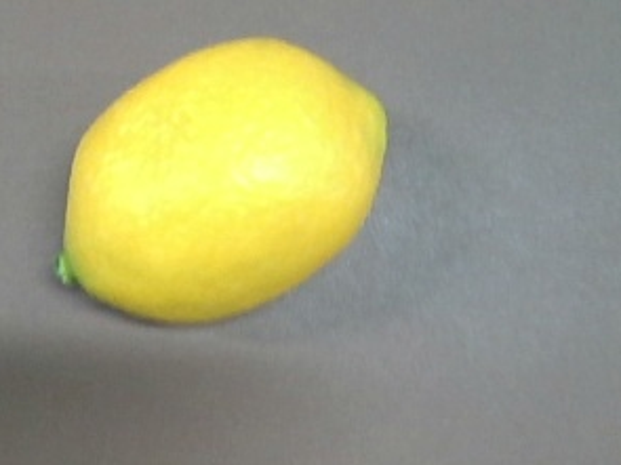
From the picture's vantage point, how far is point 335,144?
0.19m

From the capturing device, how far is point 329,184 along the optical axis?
18.5cm

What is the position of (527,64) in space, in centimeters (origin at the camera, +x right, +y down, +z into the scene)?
(5.9, -4.6, 23.8)

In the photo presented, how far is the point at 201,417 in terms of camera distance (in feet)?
0.72

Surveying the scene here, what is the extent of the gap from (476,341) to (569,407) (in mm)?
31

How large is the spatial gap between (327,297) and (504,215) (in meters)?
0.05

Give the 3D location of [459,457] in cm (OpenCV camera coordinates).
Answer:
(4.0, 6.2, 22.5)

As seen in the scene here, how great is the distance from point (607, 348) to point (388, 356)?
0.196 feet

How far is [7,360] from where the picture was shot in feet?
0.71

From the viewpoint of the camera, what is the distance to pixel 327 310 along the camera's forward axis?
0.741 ft

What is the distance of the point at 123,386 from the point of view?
21.8 centimetres

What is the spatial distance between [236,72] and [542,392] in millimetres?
120

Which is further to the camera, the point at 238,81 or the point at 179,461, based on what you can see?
the point at 179,461

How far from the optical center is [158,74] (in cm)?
19.5

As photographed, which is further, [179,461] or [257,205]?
[179,461]

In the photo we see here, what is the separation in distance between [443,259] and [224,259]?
7.2 centimetres

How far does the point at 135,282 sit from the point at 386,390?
0.258ft

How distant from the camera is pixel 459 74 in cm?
23.6

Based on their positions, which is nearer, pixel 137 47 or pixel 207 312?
pixel 207 312

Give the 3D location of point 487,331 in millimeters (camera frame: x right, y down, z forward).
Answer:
(48, 27, 229)

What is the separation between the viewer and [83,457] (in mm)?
215
